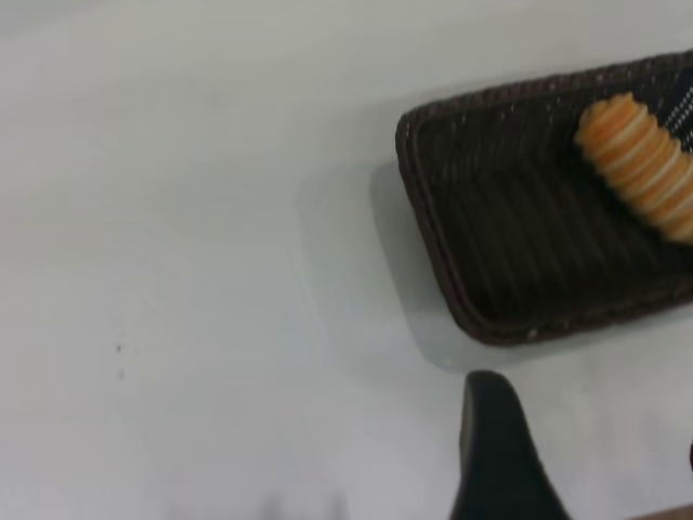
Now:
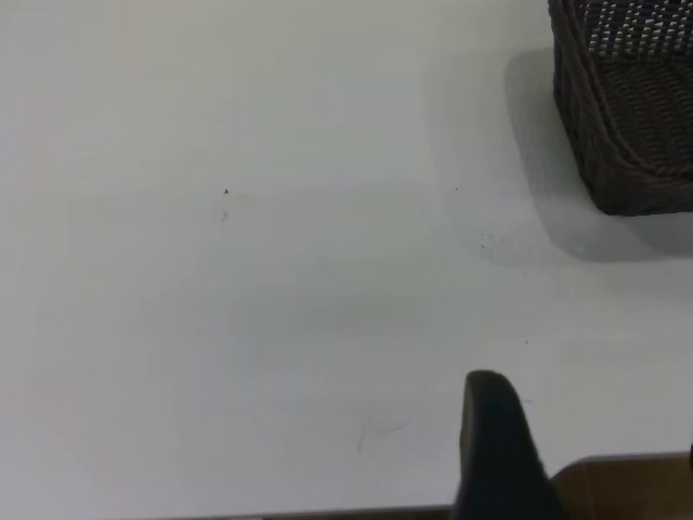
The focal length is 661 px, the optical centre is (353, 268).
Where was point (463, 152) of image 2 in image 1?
[339, 275]
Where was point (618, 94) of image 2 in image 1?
[471, 205]
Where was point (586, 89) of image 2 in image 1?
[436, 252]
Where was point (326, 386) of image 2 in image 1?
out of view
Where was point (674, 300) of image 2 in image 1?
[528, 401]
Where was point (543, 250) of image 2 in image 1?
[416, 367]
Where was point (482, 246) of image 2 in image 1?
[363, 370]
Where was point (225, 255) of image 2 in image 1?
[124, 414]
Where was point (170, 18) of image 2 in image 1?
[32, 156]
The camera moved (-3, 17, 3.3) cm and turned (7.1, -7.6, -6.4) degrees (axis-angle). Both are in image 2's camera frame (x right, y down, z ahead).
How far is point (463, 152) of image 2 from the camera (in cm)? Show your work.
Match in image 1: (339, 275)
Lens distortion: small
Corrected for the turn = (339, 275) rotated by (-7.1, 7.6, 6.4) degrees = (422, 361)
Disparity in y = 361 - 152 = 209 px
Pixels from centre = 361 - 268 = 93 px
Depth = (focal length * move down - pixels from centre * move ahead) / disparity = (661 * 17 - 93 * 3.3) / 209 = (11237 - 306.9) / 209 = 10930.1 / 209 = 52.3 cm
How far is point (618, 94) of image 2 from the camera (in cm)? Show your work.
Match in image 1: (471, 205)
Lens distortion: small
Corrected for the turn = (471, 205) rotated by (-7.1, 7.6, 6.4) degrees = (566, 305)
Disparity in y = 305 - 94 = 211 px
Pixels from centre = 305 - 268 = 37 px
Depth = (focal length * move down - pixels from centre * move ahead) / disparity = (661 * 17 - 37 * 3.3) / 211 = (11237 - 122.1) / 211 = 11114.9 / 211 = 52.7 cm
